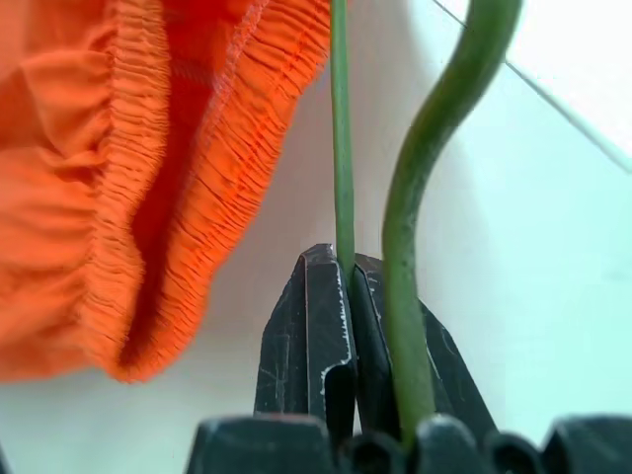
Estimate depth: the surface at (x=318, y=287).
0.070 m
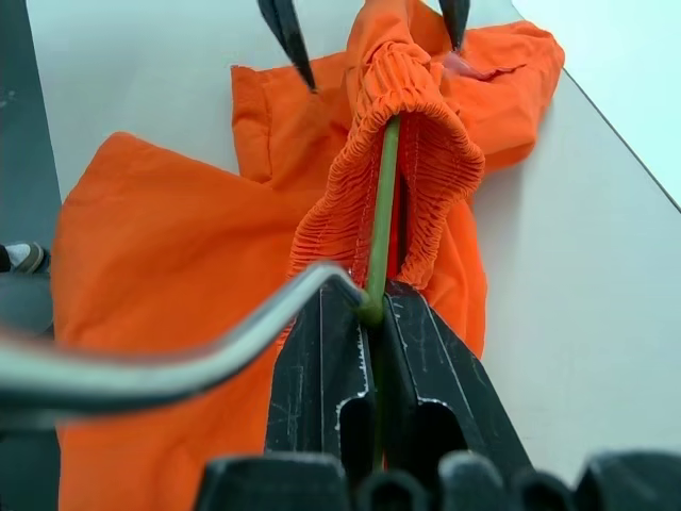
Estimate depth: the surface at (x=148, y=382).
0.067 m
